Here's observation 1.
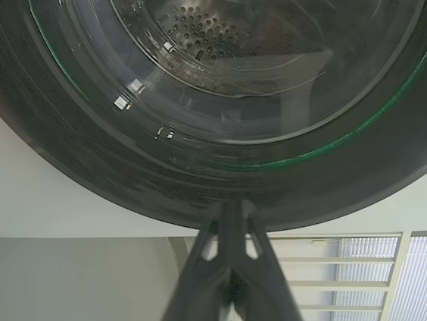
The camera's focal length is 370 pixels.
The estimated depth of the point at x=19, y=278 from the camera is 73.4 centimeters.
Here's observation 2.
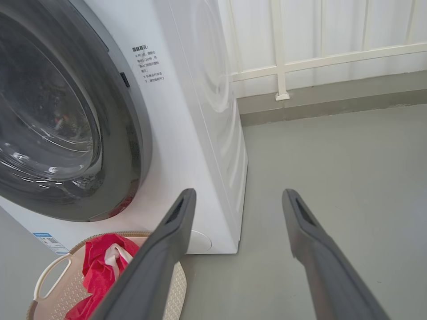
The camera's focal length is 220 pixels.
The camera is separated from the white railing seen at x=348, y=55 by 105.5 centimeters.
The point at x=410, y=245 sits 45.7 centimeters from the camera.
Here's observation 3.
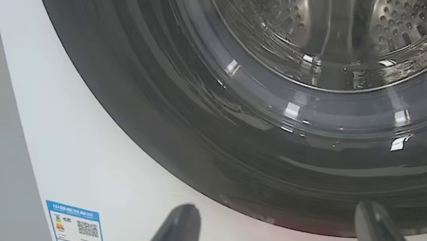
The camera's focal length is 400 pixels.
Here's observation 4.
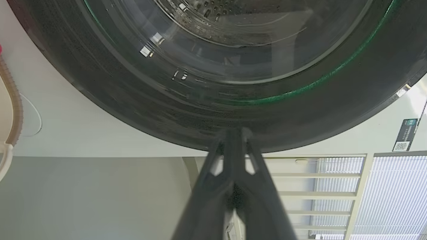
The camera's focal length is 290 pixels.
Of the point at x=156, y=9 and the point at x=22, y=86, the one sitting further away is the point at x=22, y=86.
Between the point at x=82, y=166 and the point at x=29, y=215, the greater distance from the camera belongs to the point at x=82, y=166.
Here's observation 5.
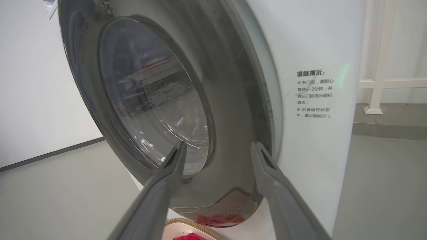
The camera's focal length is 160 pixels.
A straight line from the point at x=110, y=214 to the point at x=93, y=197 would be 19.9 centimeters long.
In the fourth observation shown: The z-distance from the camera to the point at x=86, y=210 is 85.1 centimeters.
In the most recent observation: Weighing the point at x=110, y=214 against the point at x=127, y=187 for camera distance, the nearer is the point at x=110, y=214.
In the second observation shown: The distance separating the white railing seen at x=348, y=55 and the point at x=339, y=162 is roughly 62.1 centimeters.
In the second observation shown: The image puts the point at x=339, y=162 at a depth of 78.7 centimeters.
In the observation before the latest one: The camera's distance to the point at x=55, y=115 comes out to 47.4 centimeters.
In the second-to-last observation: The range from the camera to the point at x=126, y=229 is 110.6 centimeters.
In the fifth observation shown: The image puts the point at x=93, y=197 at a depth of 84.7 centimeters.
